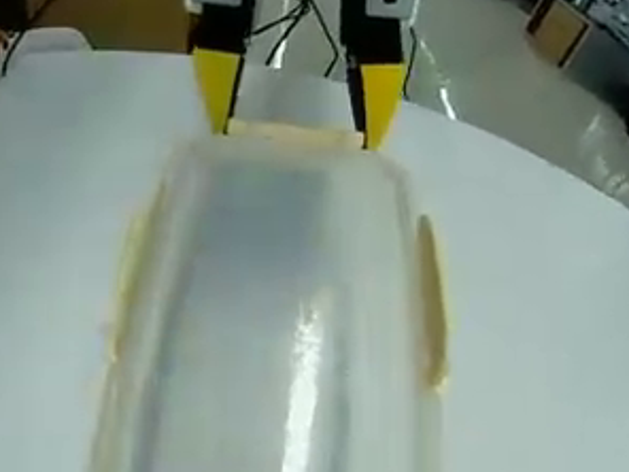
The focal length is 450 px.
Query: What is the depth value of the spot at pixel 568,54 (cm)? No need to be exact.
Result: 376
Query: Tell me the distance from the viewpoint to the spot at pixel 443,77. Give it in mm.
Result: 2531
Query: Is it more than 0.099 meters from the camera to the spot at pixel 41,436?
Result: yep
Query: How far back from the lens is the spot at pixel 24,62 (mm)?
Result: 416
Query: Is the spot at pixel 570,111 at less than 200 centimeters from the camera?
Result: nope
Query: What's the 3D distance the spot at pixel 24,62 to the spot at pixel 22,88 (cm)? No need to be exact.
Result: 7
